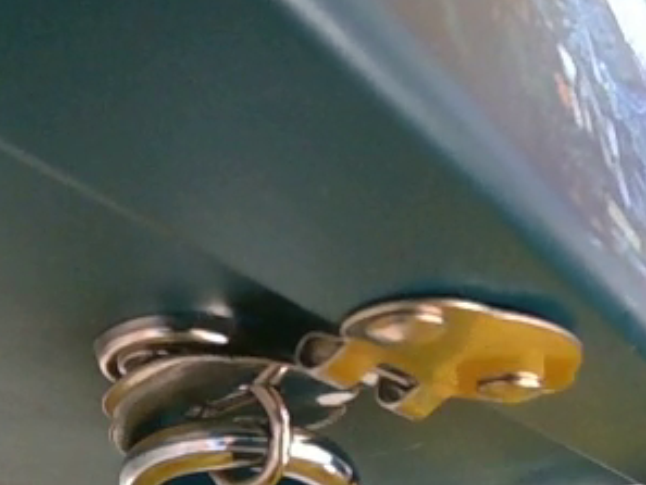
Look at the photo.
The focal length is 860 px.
The camera depth at the point at (516, 59) is 6.7 centimetres.
The point at (636, 396) is at a depth of 8.7 centimetres.
Weighing the point at (75, 475) against the point at (560, 199) for camera distance, the nearer is the point at (560, 199).
The camera is separated from the point at (11, 118) by 4.6 centimetres.
